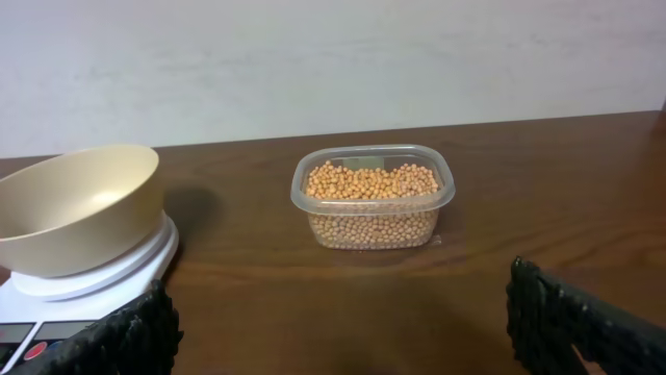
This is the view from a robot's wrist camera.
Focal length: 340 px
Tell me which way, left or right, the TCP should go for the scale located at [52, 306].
left
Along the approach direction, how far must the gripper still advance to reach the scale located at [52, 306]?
15.0 cm
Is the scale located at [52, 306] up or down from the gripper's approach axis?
down
